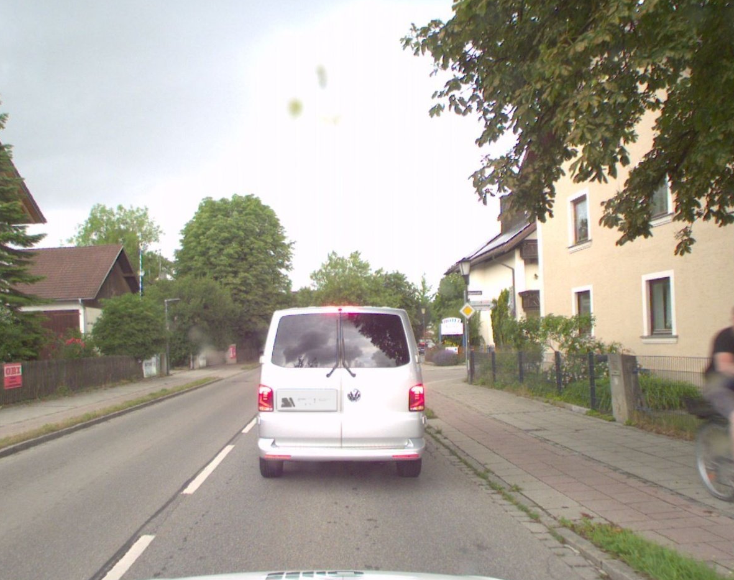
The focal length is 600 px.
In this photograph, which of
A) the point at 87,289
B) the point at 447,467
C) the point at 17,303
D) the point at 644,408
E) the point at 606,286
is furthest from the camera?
the point at 87,289

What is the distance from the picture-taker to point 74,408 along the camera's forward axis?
45.9 feet

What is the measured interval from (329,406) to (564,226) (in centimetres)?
1573

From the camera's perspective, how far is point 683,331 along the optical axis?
14403mm

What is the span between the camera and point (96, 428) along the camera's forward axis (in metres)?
10.8

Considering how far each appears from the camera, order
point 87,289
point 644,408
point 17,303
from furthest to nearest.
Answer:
point 87,289 → point 17,303 → point 644,408

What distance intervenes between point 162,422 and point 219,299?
25570mm

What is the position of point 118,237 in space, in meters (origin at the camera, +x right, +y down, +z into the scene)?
(-20.04, -4.10, 47.14)

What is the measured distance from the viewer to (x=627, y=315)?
54.5 ft

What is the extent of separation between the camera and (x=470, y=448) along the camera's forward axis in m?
8.71

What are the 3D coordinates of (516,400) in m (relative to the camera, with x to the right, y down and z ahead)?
(3.46, 2.59, 14.46)

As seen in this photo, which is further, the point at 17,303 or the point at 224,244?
the point at 224,244

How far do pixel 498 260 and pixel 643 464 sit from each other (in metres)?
36.1

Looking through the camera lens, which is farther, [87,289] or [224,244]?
[224,244]

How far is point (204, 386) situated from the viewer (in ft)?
74.0

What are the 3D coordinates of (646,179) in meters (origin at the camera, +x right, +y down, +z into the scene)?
(3.63, -1.39, 8.51)

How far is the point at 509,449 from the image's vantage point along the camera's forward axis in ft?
27.8

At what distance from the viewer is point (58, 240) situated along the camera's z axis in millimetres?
48021

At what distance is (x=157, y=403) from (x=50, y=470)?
29.8 ft

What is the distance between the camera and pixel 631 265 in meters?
16.4

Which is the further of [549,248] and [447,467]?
[549,248]

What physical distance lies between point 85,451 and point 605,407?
9.16 meters

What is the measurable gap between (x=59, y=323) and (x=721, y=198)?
126ft
